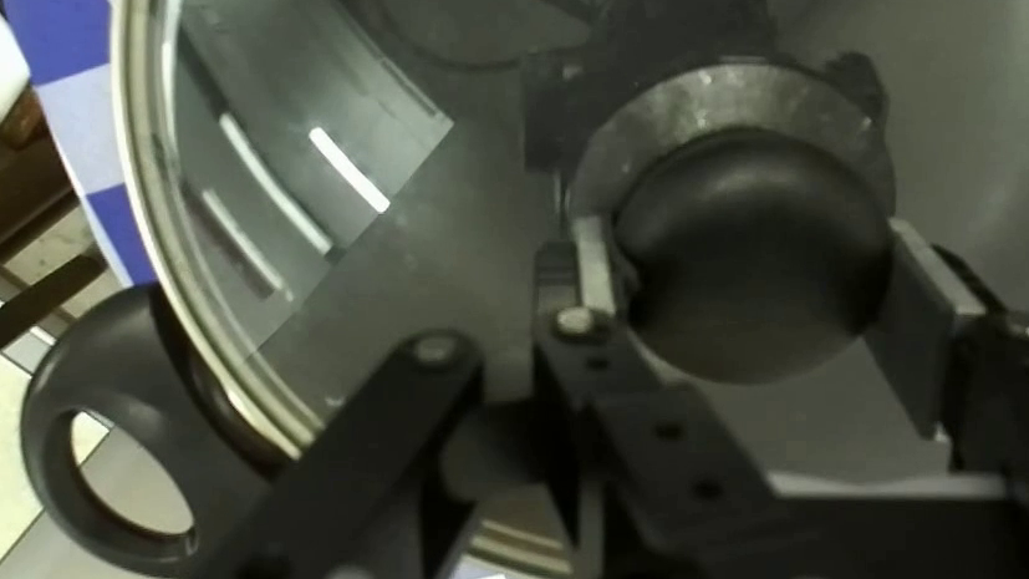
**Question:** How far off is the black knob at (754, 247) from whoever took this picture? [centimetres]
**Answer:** about 15.0 centimetres

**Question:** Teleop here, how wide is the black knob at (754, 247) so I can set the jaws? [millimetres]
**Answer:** about 43 millimetres

